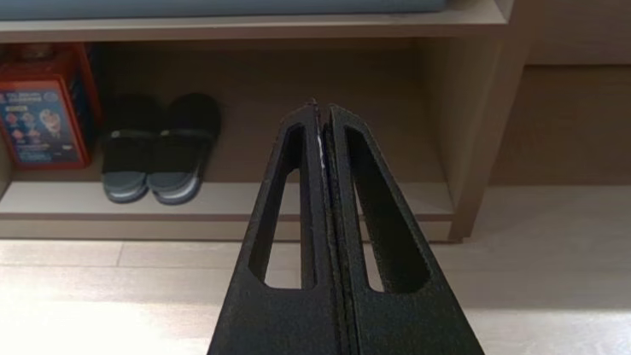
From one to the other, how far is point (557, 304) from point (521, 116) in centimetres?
45.2

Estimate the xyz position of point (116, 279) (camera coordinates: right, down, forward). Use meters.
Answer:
(-0.332, 0.169, 0.917)

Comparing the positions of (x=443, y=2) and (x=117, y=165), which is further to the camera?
(x=117, y=165)

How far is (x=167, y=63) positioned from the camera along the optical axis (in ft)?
3.97

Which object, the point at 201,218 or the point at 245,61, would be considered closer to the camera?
the point at 201,218

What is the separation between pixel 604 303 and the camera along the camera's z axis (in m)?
0.91

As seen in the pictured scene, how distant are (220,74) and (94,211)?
1.384ft

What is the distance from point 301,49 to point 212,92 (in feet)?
0.79

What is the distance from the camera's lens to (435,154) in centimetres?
102.9

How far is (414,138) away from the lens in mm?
1059

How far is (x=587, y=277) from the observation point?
94.1 cm

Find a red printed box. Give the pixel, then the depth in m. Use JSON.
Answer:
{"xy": [40, 108], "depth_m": 0.895}

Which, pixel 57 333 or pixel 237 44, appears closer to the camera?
pixel 57 333

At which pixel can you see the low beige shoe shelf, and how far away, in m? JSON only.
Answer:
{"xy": [458, 133], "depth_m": 0.903}

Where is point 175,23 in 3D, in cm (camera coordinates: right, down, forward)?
(-17.7, -19.6, 68.5)

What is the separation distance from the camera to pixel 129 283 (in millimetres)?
910

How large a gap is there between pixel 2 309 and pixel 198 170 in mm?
387

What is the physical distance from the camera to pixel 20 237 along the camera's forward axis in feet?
3.15

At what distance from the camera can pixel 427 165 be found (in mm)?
1009
